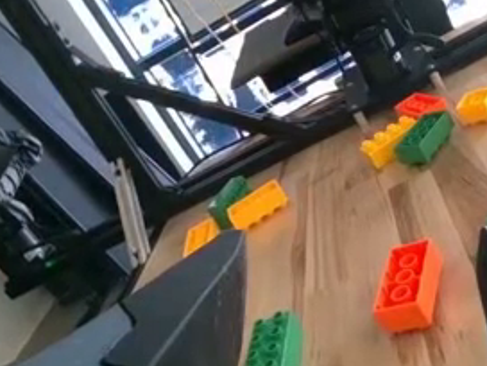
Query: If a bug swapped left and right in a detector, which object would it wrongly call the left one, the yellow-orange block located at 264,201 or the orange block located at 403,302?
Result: the orange block
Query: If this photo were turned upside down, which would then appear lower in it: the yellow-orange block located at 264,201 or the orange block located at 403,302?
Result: the yellow-orange block
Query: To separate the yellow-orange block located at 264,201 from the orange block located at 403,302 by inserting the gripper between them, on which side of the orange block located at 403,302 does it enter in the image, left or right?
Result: left
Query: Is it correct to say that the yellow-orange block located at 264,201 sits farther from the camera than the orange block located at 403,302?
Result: yes
